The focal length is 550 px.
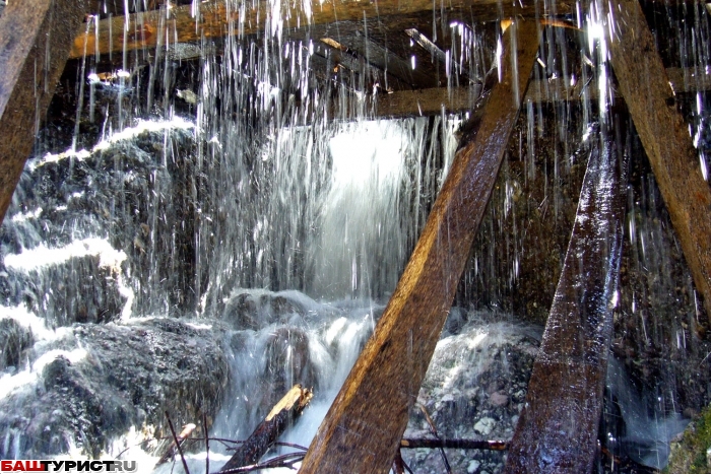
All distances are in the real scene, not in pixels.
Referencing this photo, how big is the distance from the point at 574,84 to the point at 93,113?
4.62 metres

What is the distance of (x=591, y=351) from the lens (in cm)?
206

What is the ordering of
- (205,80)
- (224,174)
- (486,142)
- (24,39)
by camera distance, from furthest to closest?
(224,174), (205,80), (486,142), (24,39)

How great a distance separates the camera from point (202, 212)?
22.1 ft

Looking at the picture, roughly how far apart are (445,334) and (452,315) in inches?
22.4

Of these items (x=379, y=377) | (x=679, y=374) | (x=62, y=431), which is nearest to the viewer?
(x=379, y=377)

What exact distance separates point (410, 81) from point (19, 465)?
172 inches

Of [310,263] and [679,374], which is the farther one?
[310,263]

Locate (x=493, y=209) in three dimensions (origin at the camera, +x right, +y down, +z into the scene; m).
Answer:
(1.53, -0.31, 6.08)

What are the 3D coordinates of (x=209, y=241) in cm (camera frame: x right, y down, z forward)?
(-183, 5, 684)

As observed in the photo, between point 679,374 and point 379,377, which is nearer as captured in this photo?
point 379,377

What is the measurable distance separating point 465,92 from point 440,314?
11.5 ft

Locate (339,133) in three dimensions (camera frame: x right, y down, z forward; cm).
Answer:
(-24, -161, 848)

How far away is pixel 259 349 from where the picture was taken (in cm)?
537

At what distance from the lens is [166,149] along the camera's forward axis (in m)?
6.29

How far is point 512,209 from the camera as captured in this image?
5930 mm

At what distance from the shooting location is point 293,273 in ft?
27.7

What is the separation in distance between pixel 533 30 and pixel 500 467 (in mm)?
2689

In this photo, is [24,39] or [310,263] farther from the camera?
[310,263]

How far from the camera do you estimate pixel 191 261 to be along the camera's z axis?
21.4 ft

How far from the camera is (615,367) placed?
15.2 feet

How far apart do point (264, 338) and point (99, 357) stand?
1621mm

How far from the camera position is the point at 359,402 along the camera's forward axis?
156 centimetres
